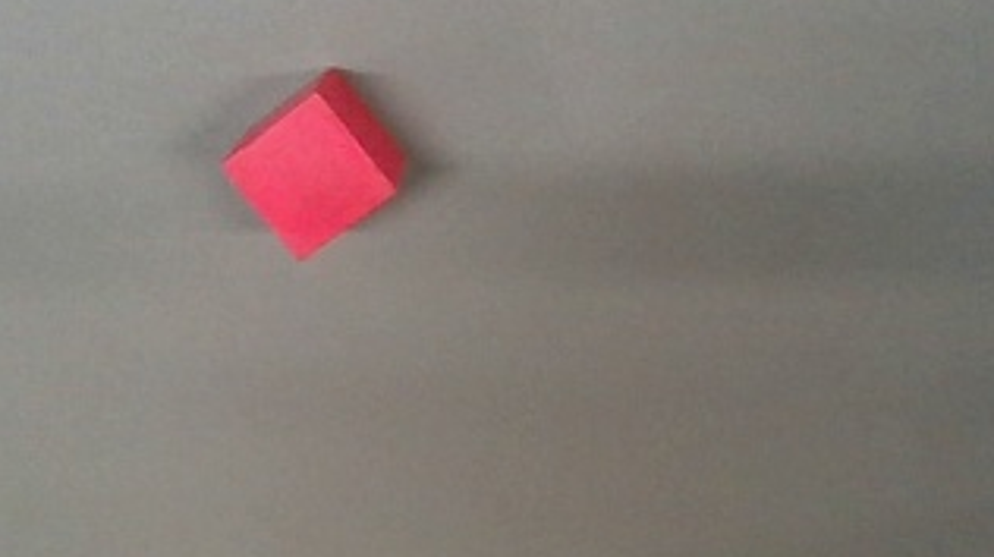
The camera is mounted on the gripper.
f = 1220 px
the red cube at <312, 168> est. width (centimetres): 4.3
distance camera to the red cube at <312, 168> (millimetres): 321
